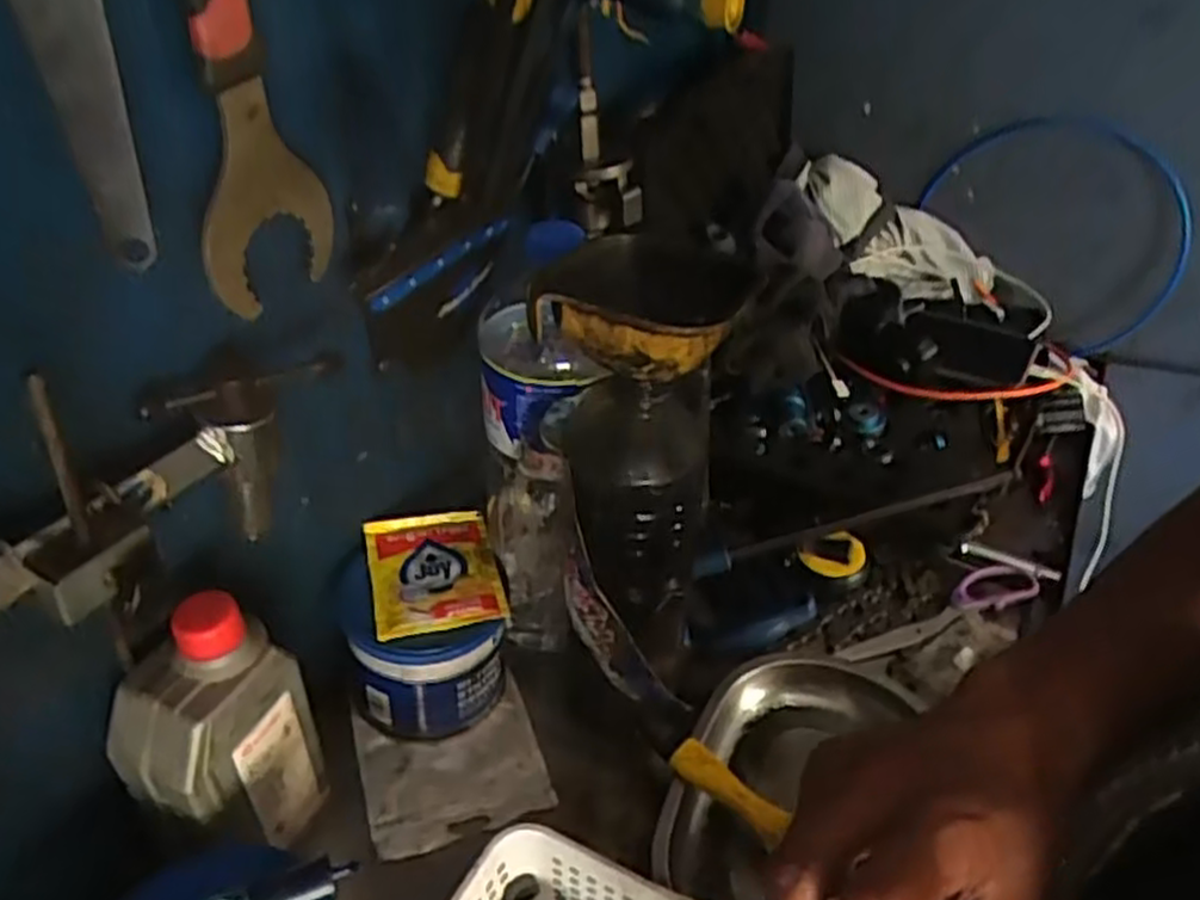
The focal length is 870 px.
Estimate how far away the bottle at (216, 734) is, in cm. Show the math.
Opposite edges: (216, 590), (216, 835)
Physical size ~ 12.8 cm
Size in pixels = 835 - 590 = 245 px
Distance = focal length * physical size / size in pixels = 870 * 12.8 / 245 = 45.5 cm
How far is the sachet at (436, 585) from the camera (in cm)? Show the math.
Opposite edges: (369, 583), (498, 566)
Physical size ~ 8.3 cm
Size in pixels = sqrt((498 - 369)**2 + (583 - 566)**2) = 130 px
Distance = focal length * physical size / size in pixels = 870 * 8.3 / 130 = 55.5 cm
